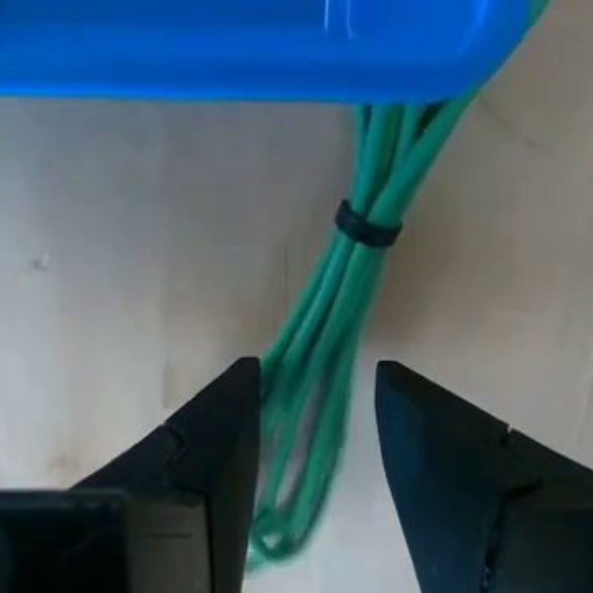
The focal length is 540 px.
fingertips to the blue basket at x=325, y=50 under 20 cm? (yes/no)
yes

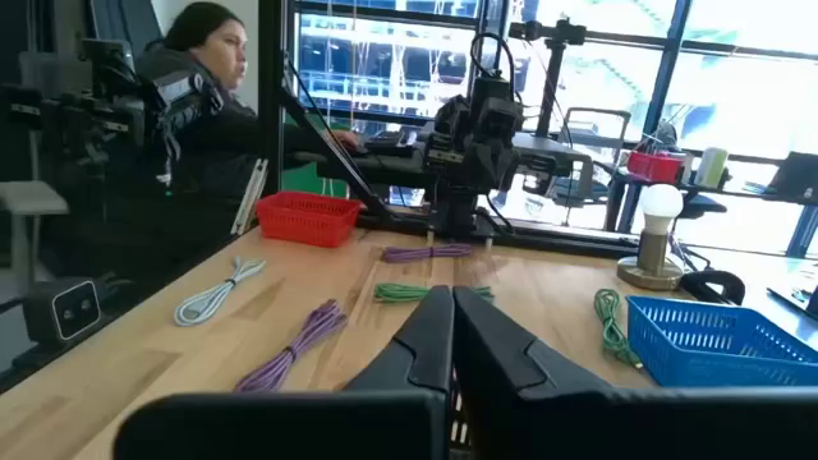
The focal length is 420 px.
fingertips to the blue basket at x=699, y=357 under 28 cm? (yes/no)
no

